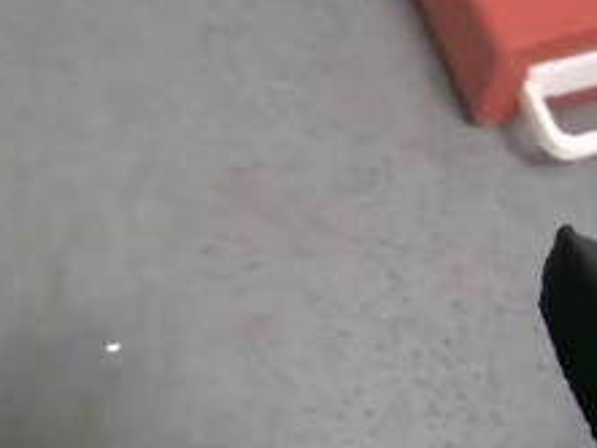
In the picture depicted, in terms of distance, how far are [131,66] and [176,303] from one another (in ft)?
0.623

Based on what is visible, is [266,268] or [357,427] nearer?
[357,427]

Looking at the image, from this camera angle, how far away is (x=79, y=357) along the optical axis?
509mm

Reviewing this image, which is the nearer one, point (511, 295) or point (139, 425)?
point (139, 425)

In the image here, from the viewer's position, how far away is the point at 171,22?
2.101ft

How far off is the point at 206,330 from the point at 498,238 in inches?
7.36

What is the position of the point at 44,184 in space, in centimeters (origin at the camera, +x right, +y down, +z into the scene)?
(-17.0, -2.7, 56.8)

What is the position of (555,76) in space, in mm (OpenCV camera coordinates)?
(148, -85, 559)

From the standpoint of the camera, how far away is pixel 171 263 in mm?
543

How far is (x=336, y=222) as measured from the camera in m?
0.562

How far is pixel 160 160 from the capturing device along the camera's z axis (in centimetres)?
58.1

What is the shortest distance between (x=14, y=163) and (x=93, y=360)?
15.7cm

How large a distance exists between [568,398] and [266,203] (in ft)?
0.692

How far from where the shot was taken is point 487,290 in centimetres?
54.4

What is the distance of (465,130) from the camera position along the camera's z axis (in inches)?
23.64

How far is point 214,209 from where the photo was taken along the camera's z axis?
1.850ft

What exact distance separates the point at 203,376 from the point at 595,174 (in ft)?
0.910

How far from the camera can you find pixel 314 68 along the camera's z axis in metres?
0.623

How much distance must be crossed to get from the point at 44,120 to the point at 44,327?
0.158 meters

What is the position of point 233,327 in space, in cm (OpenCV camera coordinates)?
(-4.0, 6.3, 52.3)
